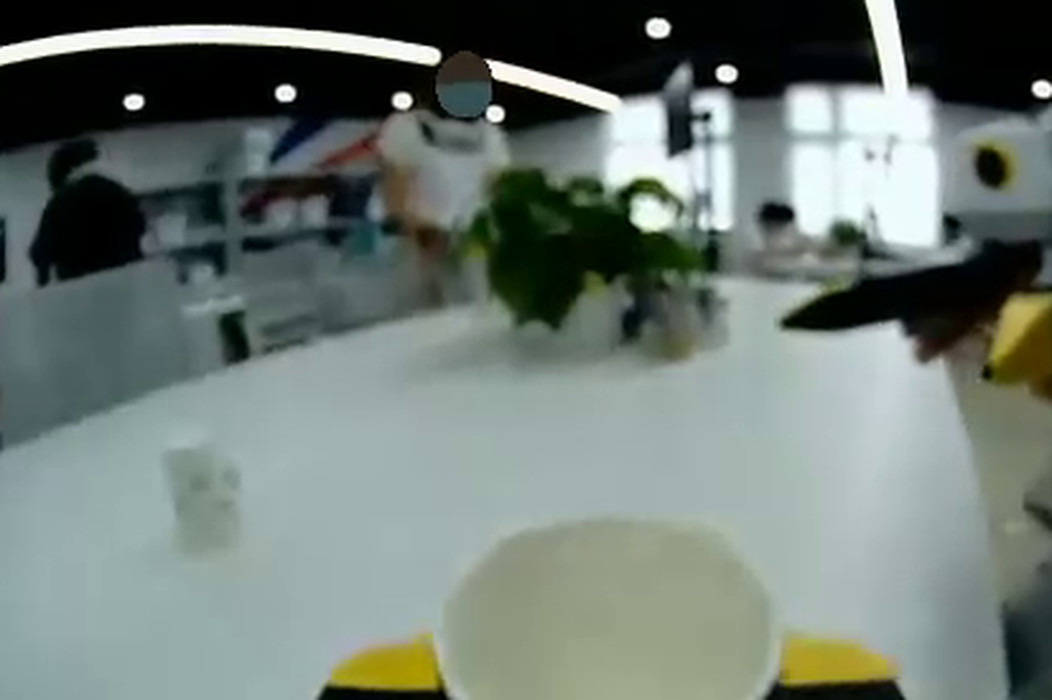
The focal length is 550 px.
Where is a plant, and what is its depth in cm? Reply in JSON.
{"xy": [554, 240], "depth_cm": 71.3}
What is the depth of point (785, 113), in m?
4.804
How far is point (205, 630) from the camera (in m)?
0.247
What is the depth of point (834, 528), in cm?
35.2
